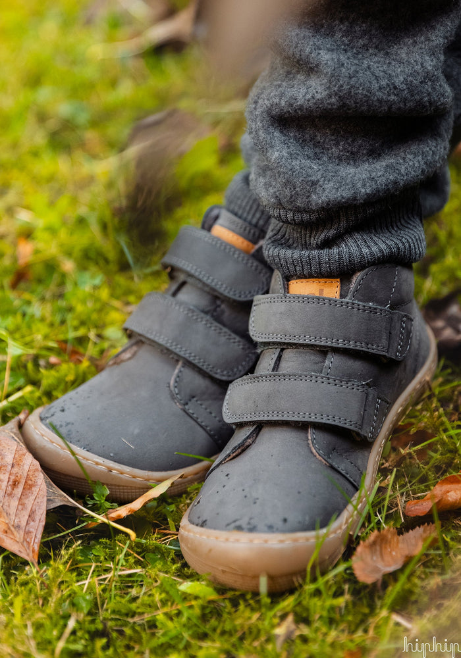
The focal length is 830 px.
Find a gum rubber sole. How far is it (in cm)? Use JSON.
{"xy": [292, 547], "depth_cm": 33.2}
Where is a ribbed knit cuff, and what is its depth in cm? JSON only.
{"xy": [345, 238], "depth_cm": 38.0}
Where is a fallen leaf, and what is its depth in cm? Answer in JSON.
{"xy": [137, 502], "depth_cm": 38.3}
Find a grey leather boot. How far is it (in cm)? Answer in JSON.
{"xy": [308, 425], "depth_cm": 36.7}
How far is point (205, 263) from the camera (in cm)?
42.9
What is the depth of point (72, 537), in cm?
37.8
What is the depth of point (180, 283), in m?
0.439
